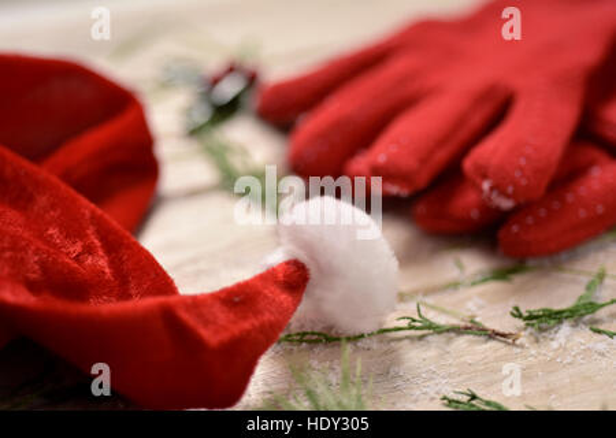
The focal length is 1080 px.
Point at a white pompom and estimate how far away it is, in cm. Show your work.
Position in the image: (338, 266)
Edges: (310, 200), (367, 330)
Size in the image = √((367 − 310)² + (330 − 200)²) = 142 px
True size ≈ 5.0 cm
Depth = focal length × true size ÷ size in the image = 1080 × 5.0 ÷ 142 = 38.0 cm
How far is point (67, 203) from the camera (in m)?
0.400
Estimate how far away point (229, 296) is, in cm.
36.4
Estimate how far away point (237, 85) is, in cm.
56.2
